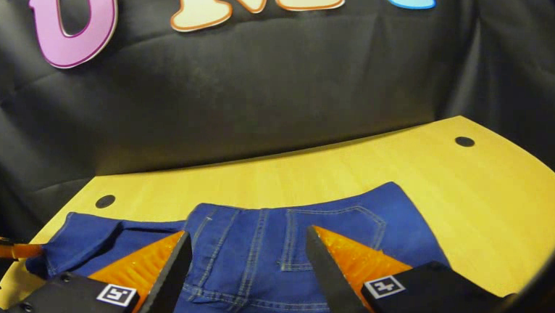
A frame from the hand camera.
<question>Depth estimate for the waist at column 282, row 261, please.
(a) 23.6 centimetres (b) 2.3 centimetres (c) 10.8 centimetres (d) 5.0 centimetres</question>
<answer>(a)</answer>
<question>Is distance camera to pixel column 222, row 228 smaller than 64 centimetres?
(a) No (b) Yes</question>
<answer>(b)</answer>
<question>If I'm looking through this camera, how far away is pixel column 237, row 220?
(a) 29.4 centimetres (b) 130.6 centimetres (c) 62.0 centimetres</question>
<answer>(a)</answer>
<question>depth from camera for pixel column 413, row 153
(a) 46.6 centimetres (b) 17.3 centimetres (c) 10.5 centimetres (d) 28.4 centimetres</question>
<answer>(a)</answer>
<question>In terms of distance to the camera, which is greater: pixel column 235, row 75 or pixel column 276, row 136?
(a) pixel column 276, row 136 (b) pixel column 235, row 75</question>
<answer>(a)</answer>
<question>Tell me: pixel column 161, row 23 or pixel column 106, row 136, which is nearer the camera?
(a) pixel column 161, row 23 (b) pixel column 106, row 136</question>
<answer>(a)</answer>
